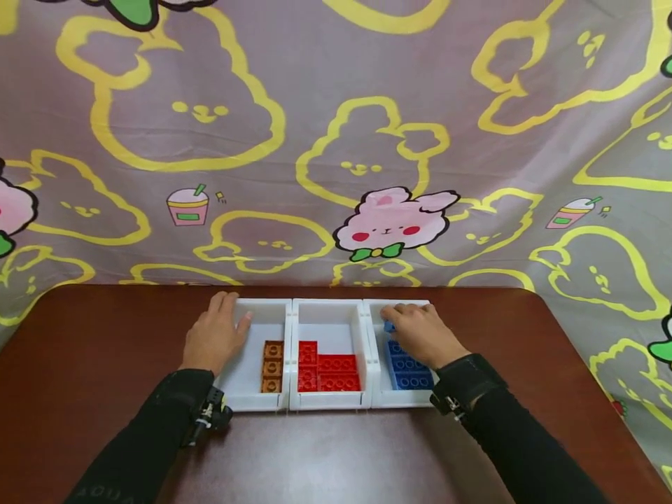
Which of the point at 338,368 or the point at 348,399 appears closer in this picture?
the point at 348,399

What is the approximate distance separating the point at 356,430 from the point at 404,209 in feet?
1.242

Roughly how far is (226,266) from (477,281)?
1.720 ft

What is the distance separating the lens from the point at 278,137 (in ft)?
1.298

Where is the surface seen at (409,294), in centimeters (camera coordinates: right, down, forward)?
(17.0, 11.0, 77.7)

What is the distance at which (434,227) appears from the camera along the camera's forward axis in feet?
1.921

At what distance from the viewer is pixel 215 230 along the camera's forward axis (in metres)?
0.520

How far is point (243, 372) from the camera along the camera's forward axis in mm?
530

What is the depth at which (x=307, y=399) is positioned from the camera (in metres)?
0.485

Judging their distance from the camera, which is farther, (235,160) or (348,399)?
(348,399)

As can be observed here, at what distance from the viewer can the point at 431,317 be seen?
19.63 inches

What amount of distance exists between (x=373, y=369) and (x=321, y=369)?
94mm

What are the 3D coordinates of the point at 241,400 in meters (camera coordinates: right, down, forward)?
(-0.136, 0.238, 0.479)

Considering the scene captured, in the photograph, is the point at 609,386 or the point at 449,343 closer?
the point at 449,343

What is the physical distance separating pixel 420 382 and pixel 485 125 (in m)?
0.425

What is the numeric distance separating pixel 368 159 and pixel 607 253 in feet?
1.483

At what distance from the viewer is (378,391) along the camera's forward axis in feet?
1.626

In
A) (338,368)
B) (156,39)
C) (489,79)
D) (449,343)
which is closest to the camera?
(156,39)

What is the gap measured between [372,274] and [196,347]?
0.364 meters

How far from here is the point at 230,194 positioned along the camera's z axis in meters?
0.469

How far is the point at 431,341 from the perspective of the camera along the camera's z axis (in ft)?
1.491

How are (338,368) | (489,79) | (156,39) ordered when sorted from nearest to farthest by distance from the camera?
(156,39)
(489,79)
(338,368)

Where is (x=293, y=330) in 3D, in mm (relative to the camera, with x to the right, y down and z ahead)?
(-67, 136, 526)
